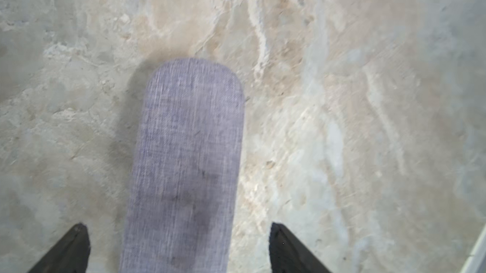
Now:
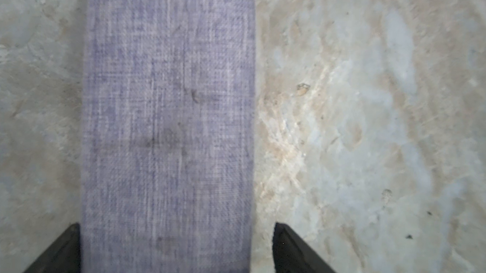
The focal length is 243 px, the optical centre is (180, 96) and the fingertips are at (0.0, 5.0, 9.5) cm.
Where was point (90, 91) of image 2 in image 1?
[140, 160]
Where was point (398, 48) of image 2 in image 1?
[334, 145]
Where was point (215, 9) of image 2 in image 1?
[221, 124]
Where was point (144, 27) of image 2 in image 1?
[178, 127]
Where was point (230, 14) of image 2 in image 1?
[229, 127]
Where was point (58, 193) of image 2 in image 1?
[96, 217]
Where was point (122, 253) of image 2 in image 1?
[148, 265]
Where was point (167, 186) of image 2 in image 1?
[181, 226]
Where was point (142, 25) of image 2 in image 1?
[177, 125]
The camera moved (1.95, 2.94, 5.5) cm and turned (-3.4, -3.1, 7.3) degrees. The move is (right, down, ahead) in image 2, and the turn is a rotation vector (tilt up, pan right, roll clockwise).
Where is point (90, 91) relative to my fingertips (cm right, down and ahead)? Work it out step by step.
Same point in image 1: (140, 160)
Lens distortion: small
Corrected for the turn = (140, 160) rotated by (3.4, 3.1, -7.3) degrees = (161, 148)
Disparity in x = 161 - 90 = 71 px
Pixels from centre = 161 - 180 = -19 px
Depth = (focal length * move right - pixels from centre * move ahead) / disparity = (243 * 1.95 - (-19) * 5.5) / 71 = (473.85 - (-104.5)) / 71 = 578.35 / 71 = 8.1 cm
Right of the camera = (x - centre x) * depth / focal length = (90 - 180) * 8.1 / 243 = -3.0 cm
Down from the camera = (y - centre y) * depth / focal length = (91 - 96) * 8.1 / 243 = -0.2 cm
Offset = (right, down, depth) - fingertips = (-3.0, -0.2, 8.1) - (0.0, 5.0, 9.5) = (-3.0, -5.2, -1.4) cm
If I closed now, would that point be between the fingertips? no
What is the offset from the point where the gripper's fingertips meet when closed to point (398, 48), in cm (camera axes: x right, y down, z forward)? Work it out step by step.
Same point in image 1: (334, 145)
Lens distortion: small, but non-square pixels can throw off triangulation
Depth ≈ 11.4 cm
Right of the camera ≈ 10.2 cm
Down from the camera ≈ -2.1 cm
Offset = (right, down, depth) - fingertips = (10.2, -2.1, 11.4) - (0.0, 5.0, 9.5) = (10.2, -7.1, 1.9) cm
If I closed now, would that point be between the fingertips? no
